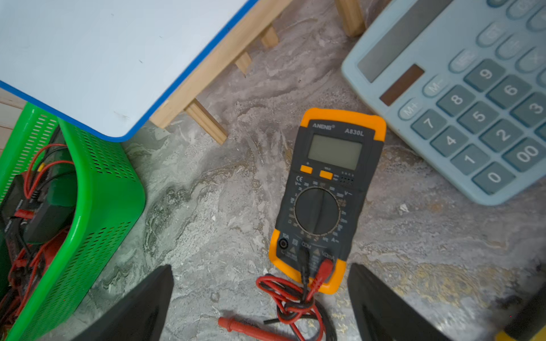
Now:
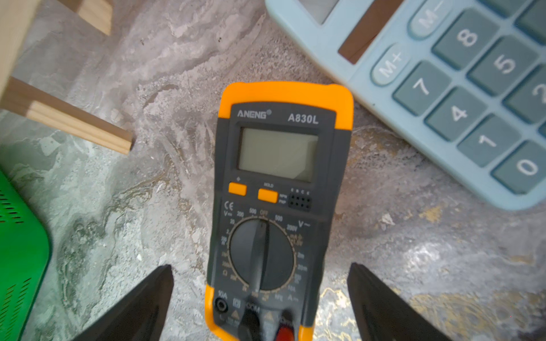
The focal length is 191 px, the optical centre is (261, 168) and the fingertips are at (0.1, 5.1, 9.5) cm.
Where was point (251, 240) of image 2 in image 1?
[311, 201]
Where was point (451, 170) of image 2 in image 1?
[447, 176]
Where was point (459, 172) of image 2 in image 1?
[452, 177]
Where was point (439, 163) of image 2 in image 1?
[439, 170]
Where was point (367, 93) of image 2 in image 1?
[395, 123]
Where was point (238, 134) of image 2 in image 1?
[311, 137]
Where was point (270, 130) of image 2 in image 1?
[332, 137]
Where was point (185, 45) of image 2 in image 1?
[274, 81]
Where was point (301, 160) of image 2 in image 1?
[349, 156]
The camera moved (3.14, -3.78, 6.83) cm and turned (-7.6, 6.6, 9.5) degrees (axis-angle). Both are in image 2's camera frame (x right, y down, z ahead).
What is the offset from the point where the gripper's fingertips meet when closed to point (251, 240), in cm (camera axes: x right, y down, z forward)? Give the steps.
Match in image 1: (311, 201)
Lens distortion: small
With the camera's turn undone = (311, 201) rotated by (7.6, -6.6, -9.5) degrees = (290, 168)
Shift in y = 168 − 240 = -72 px
Pixels from centre = 168 − 168 = 0 px
Depth = (focal length × move down − pixels from centre × move ahead) ÷ shift = (191 × (-3.78) − 0 × 6.83) ÷ (-72) = (-721.98 − 0) ÷ (-72) = -721.98 ÷ (-72) = 10.0 cm
Right of the camera ≈ -0.5 cm
Down from the camera ≈ 3.6 cm
From the fingertips = (right, down, depth) − fingertips = (-0.5, 3.6, 10.0) − (0.1, 5.1, 9.5) = (-0.6, -1.5, 0.5) cm
Would the fingertips close on that exact spot? maybe
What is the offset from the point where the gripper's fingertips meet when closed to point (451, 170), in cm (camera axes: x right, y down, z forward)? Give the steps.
Match in image 1: (447, 176)
Lens distortion: small
With the camera's turn undone = (447, 176) rotated by (7.6, -6.6, -9.5) degrees = (407, 125)
Shift in y = 125 − 170 = -45 px
Pixels from centre = 125 − 168 = -43 px
Depth = (focal length × move down − pixels from centre × move ahead) ÷ shift = (191 × (-3.78) − (-43) × 6.83) ÷ (-45) = (-721.98 − (-293.69)) ÷ (-45) = -428.29 ÷ (-45) = 9.5 cm
Right of the camera = (x − centre x) × depth ÷ focal length = (451 − 261) × 9.5 ÷ 191 = 9.5 cm
Down from the camera = (y − centre y) × depth ÷ focal length = (170 − 168) × 9.5 ÷ 191 = 0.1 cm
From the fingertips = (right, down, depth) − fingertips = (9.5, 0.1, 9.5) − (0.1, 5.1, 9.5) = (9.4, -5.0, 0.0) cm
Would the fingertips close on that exact spot? no
